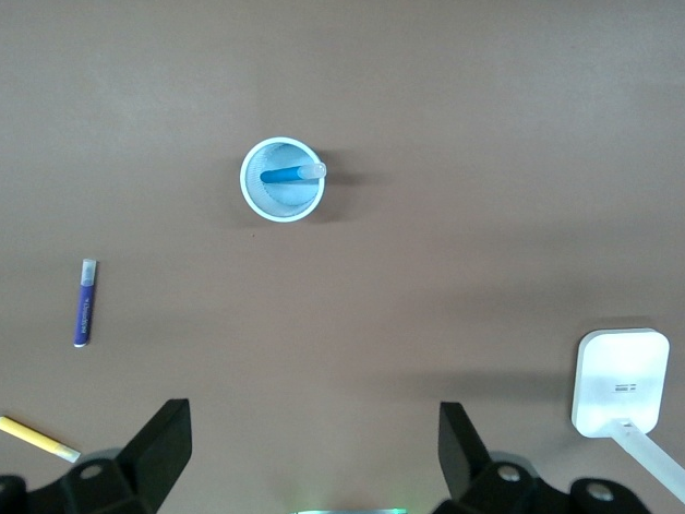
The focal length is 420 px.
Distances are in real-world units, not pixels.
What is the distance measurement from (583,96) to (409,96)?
8.41 inches

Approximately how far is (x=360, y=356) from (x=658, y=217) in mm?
440

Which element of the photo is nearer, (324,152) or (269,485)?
(324,152)

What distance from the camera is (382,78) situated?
1.686 feet

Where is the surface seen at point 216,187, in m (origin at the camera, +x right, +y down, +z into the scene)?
(-0.164, -0.091, 0.551)

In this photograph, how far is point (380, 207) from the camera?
0.55 metres

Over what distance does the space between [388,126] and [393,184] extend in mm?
73

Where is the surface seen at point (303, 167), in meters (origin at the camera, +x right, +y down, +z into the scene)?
(-0.041, -0.095, 0.451)

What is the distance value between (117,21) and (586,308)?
2.324 feet

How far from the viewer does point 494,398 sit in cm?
61.8

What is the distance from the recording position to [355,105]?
522 millimetres

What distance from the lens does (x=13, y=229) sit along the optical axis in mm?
571

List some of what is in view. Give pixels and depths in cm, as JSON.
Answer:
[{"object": "table", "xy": [319, 454], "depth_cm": 64.8}]

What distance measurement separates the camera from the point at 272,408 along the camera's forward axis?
0.63 m

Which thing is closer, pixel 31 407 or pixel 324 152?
pixel 324 152

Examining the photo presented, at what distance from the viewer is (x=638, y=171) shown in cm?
53.3

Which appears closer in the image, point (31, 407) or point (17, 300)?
point (17, 300)

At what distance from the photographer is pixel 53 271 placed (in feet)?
1.92
